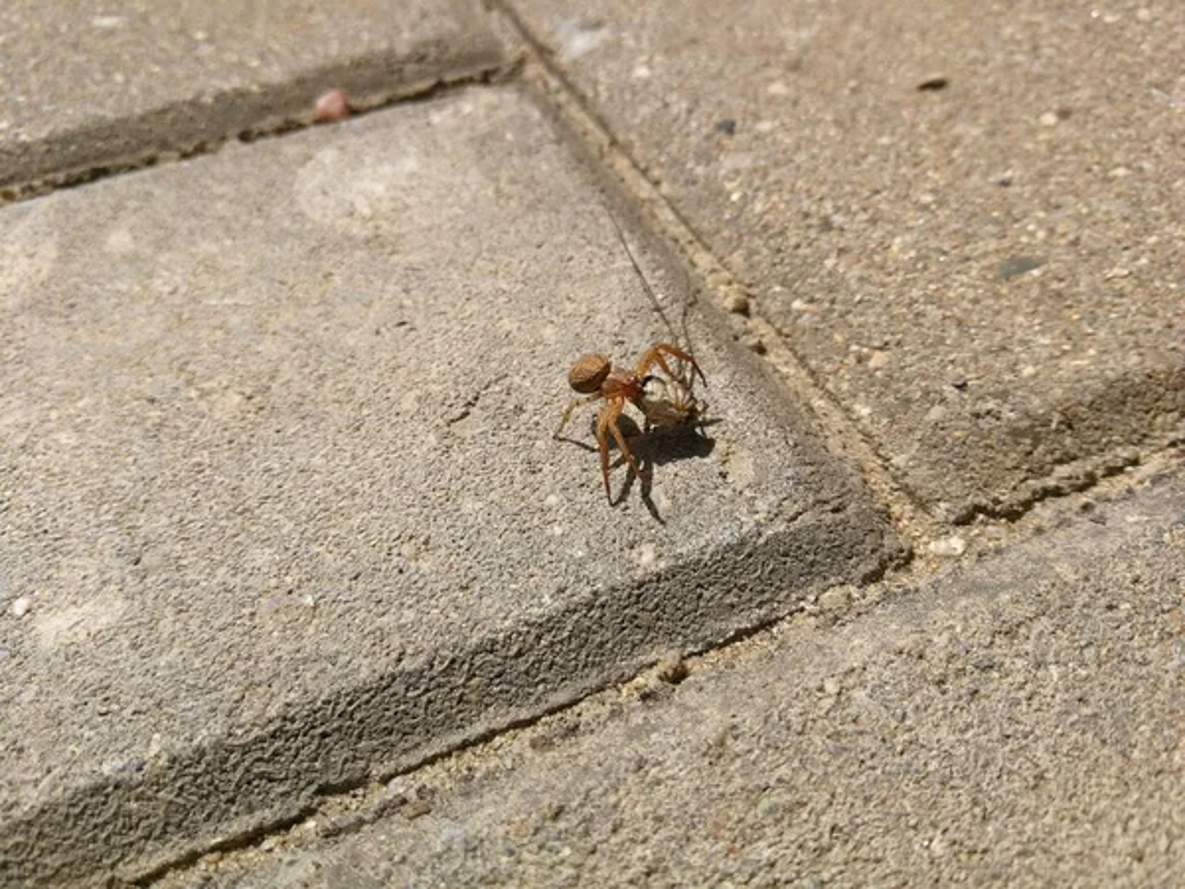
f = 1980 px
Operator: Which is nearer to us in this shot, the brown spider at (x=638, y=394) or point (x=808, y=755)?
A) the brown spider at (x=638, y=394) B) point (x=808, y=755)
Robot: B)
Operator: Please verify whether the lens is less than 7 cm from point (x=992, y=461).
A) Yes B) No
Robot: B)
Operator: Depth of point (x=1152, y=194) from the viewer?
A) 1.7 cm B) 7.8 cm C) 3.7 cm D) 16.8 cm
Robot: D)
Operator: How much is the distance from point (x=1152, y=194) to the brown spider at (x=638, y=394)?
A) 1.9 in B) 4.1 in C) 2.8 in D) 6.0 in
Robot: A)
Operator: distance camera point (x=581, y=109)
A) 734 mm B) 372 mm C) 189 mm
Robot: C)
